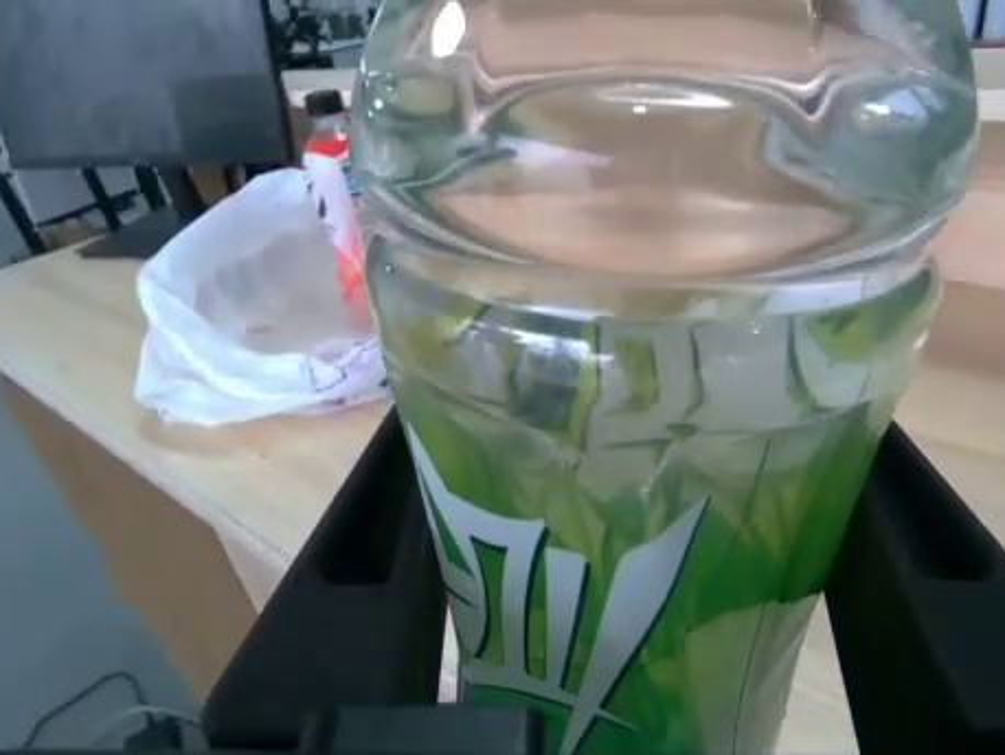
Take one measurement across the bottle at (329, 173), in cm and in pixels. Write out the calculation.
Actual span ≈ 17.7 cm
Endpoints: (317, 91), (348, 303)
Span in pixels = √((348 − 317)² + (303 − 91)²) = 214 px
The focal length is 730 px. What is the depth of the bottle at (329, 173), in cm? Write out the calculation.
Distance = focal length × actual span / span in pixels = 730 × 17.7 / 214 = 60.4 cm
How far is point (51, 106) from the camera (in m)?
0.990
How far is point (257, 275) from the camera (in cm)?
69.0
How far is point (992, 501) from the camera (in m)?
0.389
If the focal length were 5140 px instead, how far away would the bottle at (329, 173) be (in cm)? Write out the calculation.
Distance = focal length × actual span / span in pixels = 5140 × 17.7 / 214 = 425.1 cm
